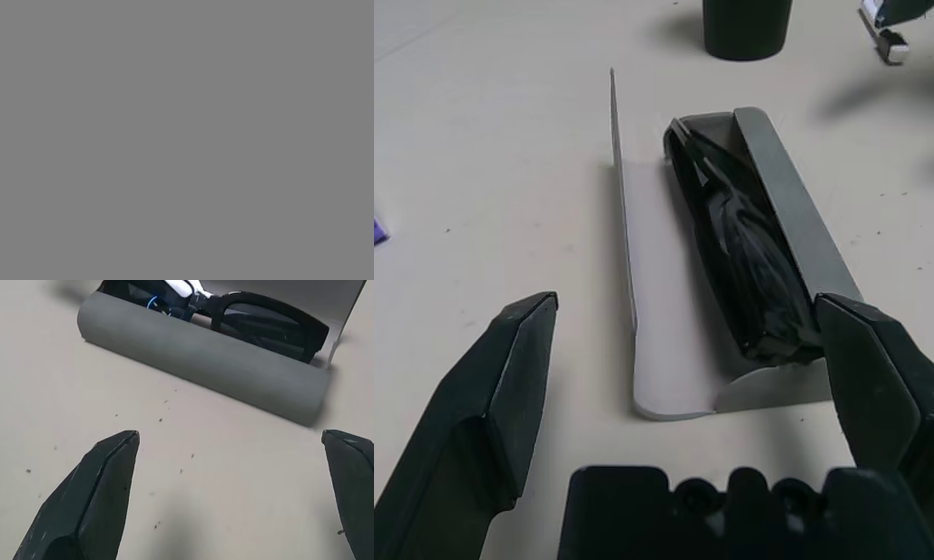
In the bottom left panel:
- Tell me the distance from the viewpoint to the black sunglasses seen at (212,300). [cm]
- 21.1cm
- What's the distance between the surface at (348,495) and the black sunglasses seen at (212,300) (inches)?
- 5.7in
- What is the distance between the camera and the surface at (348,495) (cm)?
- 10.4cm
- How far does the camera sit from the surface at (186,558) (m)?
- 0.153m
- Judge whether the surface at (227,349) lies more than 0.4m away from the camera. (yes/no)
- no
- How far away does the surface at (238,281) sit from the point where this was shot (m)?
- 0.243m
